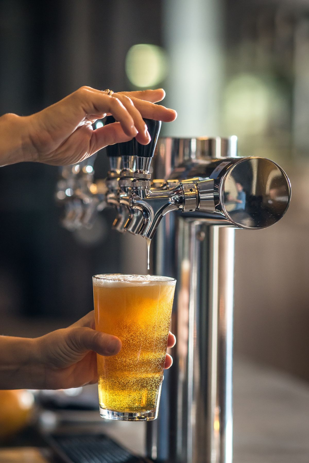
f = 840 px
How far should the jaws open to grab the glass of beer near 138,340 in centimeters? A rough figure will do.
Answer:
about 7 centimetres
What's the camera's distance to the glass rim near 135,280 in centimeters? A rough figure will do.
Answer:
about 86 centimetres
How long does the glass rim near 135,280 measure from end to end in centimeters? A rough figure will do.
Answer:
about 9 centimetres
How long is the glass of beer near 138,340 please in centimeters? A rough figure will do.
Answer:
about 15 centimetres
